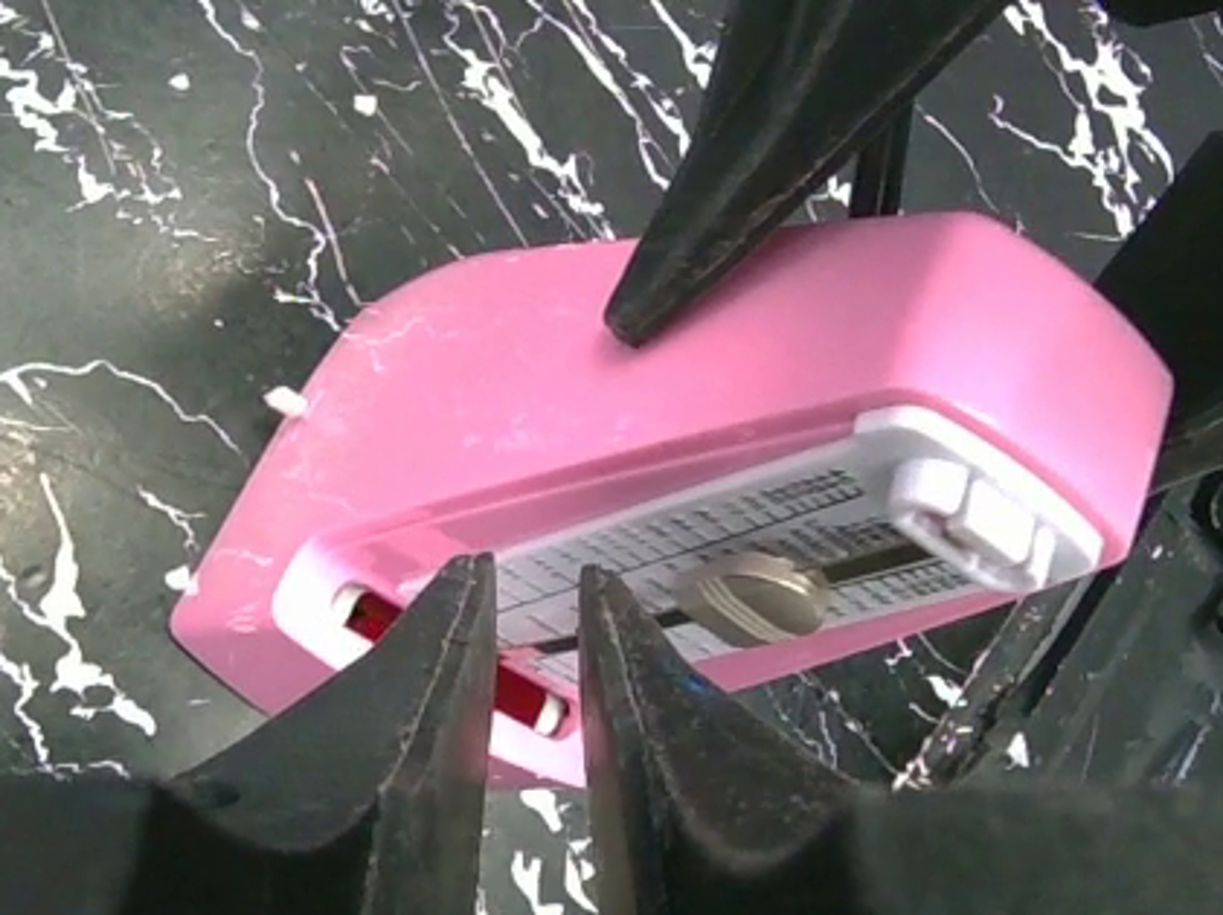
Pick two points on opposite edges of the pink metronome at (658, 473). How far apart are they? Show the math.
True size ≈ 7.6 cm
Edge pixels: (565, 248), (745, 683)
Size in pixels = √((745 - 565)² + (683 - 248)²) = 471 px
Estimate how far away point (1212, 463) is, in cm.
14.0
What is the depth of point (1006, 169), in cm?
41.4
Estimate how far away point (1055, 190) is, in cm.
42.3
